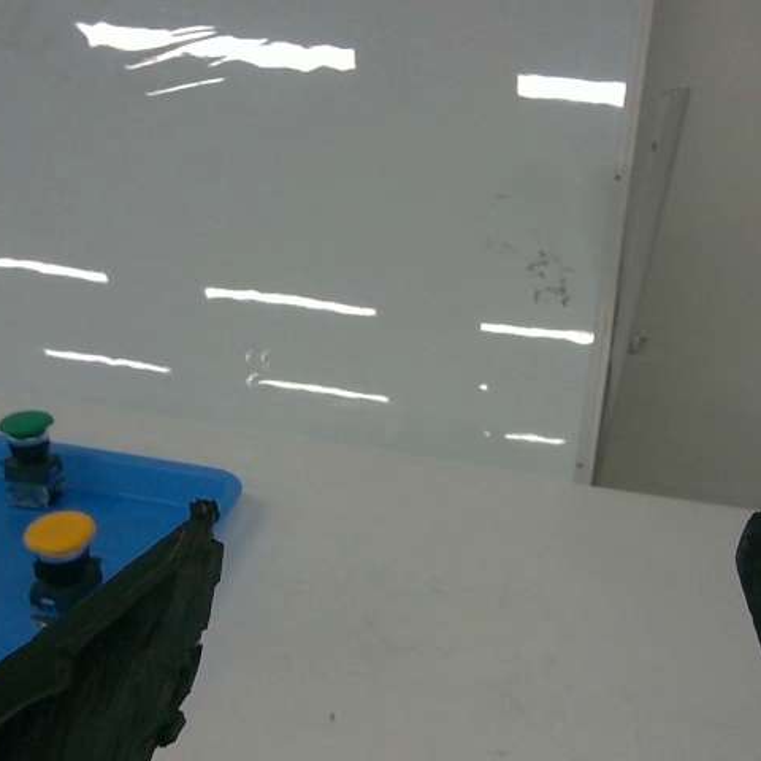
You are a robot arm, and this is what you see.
### can u tell if the yellow button is left or right of gripper
Format: JSON
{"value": "left"}

### From the camera, how far is the yellow button in mm? Format: JSON
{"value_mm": 378}

### Report the yellow button's offset above or below the gripper's aim line in the gripper's own frame. Use mm. Format: JSON Count down as positive.
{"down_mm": 193}

